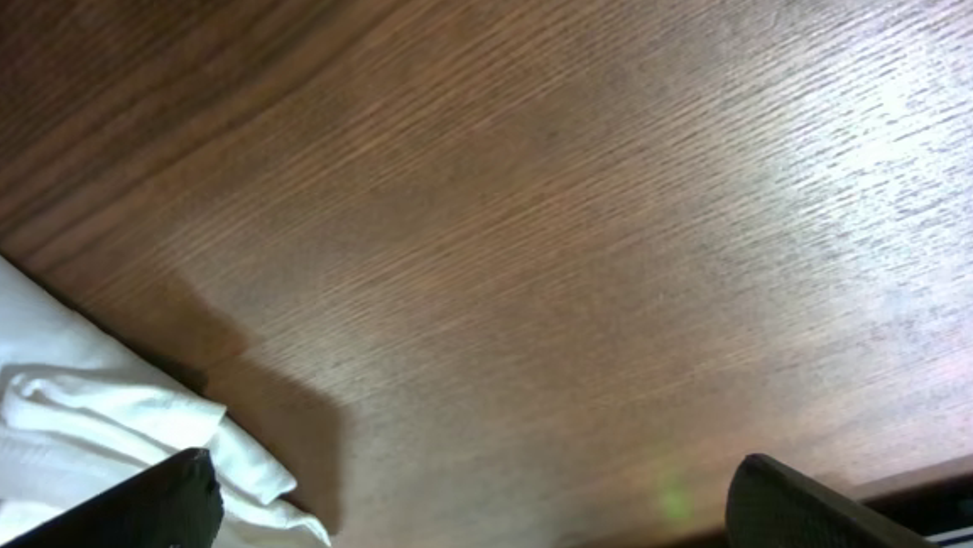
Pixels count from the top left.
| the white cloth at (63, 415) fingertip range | 0.232 m |
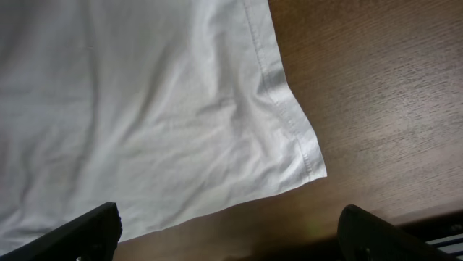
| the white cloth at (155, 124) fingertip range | 0.182 m |
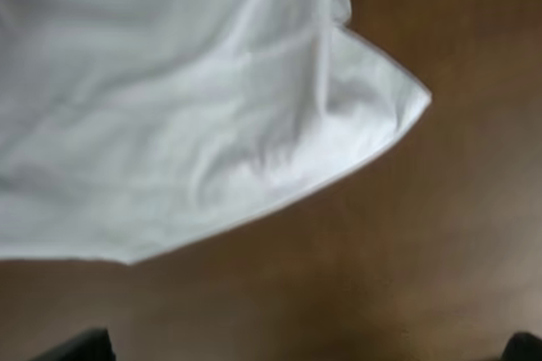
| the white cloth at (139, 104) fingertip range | 0.304 m |
